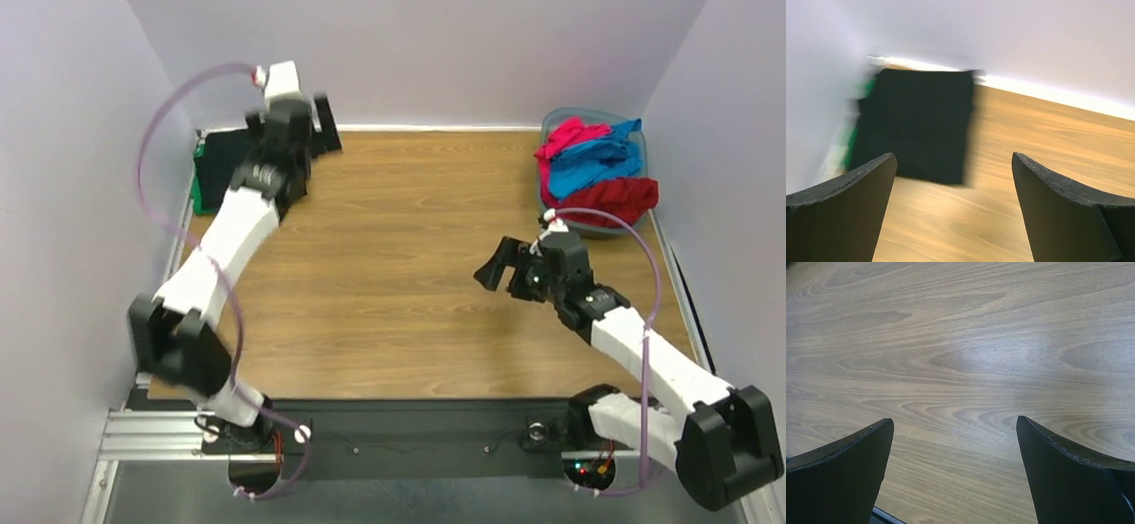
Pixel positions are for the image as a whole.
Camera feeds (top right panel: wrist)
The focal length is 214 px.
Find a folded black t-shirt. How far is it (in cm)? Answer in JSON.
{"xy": [917, 120], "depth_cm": 47.1}
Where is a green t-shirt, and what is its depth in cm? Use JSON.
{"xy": [868, 90], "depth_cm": 49.8}
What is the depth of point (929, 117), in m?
0.475
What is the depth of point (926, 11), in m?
0.354
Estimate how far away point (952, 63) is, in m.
0.477
